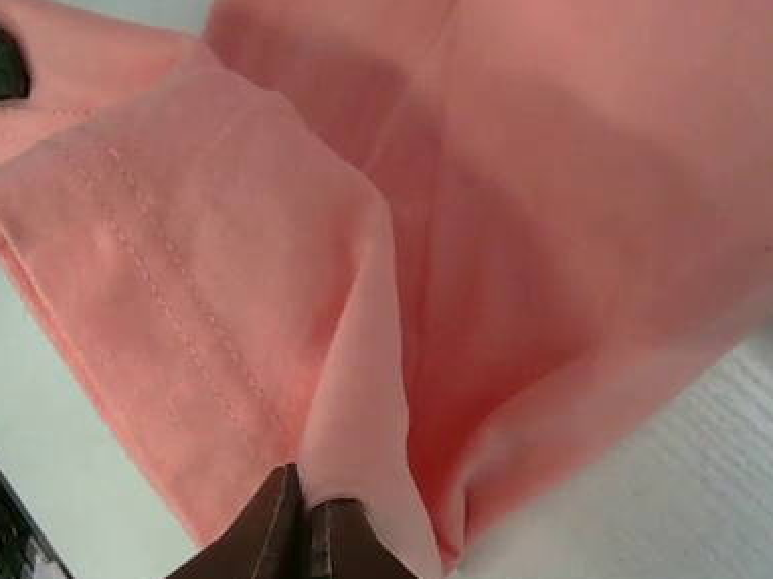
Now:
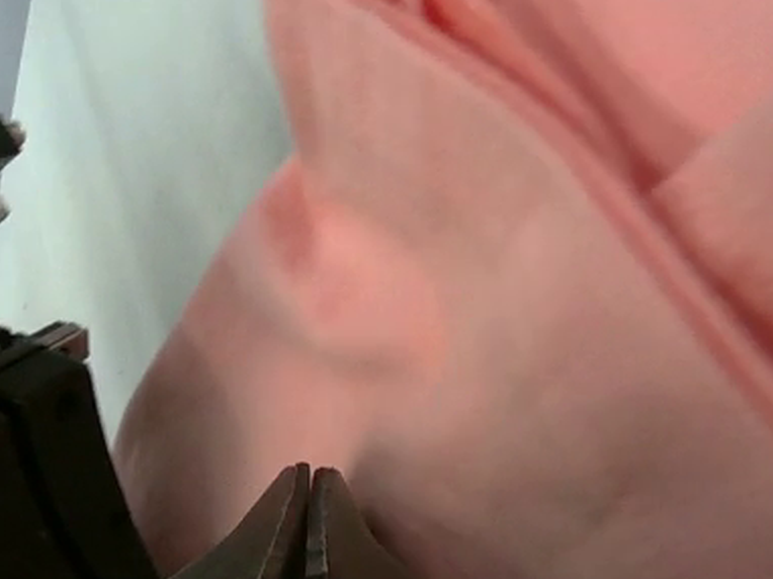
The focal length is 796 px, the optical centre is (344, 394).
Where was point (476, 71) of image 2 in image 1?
out of view
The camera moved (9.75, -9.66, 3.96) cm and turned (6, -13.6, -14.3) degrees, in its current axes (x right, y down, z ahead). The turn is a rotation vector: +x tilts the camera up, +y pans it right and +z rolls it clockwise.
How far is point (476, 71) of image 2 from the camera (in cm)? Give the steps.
Same point in image 1: out of view, so can't triangulate
Depth by eye ≈ 10.6 cm
